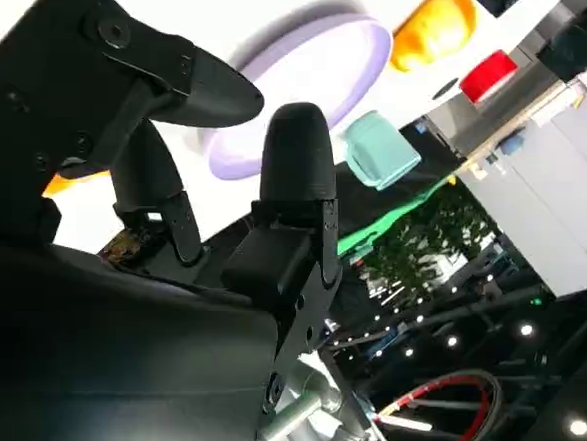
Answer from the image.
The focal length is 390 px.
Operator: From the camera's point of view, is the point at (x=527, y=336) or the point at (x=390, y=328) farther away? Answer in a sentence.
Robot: Out of the point at (x=390, y=328) and the point at (x=527, y=336), the one further from the camera is the point at (x=390, y=328).
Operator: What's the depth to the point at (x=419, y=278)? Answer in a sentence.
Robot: The range from the camera to the point at (x=419, y=278) is 3.99m.
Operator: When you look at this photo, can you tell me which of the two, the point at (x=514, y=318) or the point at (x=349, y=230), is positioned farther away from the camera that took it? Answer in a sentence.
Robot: Between the point at (x=514, y=318) and the point at (x=349, y=230), the more distant from the lens is the point at (x=514, y=318).
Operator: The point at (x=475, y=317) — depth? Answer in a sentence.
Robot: In camera coordinates, the point at (x=475, y=317) has a depth of 4.48m.
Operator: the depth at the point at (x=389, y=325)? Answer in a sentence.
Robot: The point at (x=389, y=325) is at a depth of 4.87m.
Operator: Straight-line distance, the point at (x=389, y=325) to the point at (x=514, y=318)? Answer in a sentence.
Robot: The direct distance between the point at (x=389, y=325) and the point at (x=514, y=318) works out to 1.37m.
